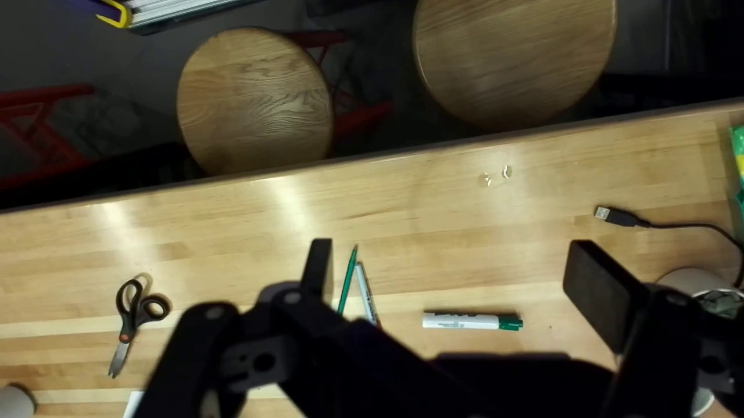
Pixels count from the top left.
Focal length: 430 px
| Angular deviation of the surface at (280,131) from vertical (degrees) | 89 |
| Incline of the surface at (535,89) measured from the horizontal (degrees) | 1 |
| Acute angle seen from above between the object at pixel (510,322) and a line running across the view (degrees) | 4 |
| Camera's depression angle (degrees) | 70 |
